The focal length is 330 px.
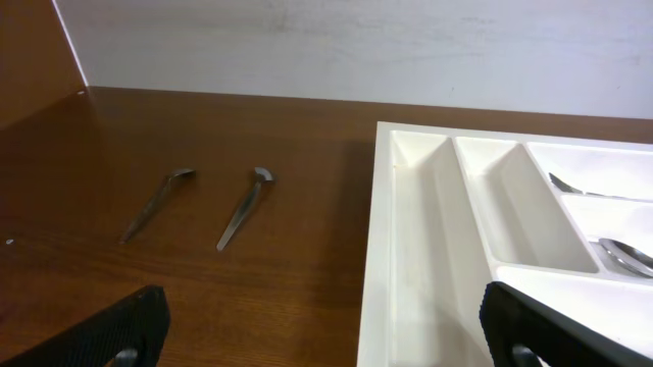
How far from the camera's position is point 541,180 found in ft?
1.10

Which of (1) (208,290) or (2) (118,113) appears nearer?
(1) (208,290)

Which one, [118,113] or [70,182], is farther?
[118,113]

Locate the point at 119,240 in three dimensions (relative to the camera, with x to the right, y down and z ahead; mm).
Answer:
(-207, 55, 326)

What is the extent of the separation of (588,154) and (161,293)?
46.1cm

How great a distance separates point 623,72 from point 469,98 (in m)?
0.24

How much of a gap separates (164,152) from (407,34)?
0.41 meters

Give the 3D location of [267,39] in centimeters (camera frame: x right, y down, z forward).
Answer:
(-10.3, -24.7, 56.1)

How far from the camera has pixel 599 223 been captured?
32.7 cm

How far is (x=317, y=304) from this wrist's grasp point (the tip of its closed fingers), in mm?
189

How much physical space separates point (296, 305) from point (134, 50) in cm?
58.0

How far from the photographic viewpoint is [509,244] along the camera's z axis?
1.081 feet

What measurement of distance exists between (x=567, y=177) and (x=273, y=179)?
36.1 cm

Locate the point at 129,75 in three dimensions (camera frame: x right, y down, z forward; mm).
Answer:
(-383, -209, 631)

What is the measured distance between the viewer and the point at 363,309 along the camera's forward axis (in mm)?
210

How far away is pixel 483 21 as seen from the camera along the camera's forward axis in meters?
0.51

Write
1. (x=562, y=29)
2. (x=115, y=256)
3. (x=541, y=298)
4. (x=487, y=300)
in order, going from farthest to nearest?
(x=562, y=29), (x=115, y=256), (x=541, y=298), (x=487, y=300)

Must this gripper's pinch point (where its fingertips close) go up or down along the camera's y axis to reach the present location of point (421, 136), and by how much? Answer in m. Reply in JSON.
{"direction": "up", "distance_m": 0.093}

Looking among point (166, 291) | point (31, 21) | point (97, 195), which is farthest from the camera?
point (31, 21)

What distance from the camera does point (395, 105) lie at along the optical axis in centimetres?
59.2

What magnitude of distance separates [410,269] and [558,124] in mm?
424

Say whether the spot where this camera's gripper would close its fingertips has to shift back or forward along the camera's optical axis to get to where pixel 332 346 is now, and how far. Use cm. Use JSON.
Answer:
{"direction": "forward", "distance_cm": 14.9}

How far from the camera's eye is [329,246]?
12.74 inches

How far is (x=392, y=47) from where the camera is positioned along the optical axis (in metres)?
0.55

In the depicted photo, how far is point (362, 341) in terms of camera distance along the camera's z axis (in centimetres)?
19.3

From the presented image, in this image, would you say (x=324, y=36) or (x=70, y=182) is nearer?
(x=70, y=182)

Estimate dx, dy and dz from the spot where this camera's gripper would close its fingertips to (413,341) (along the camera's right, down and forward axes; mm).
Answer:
(66, 85, 155)
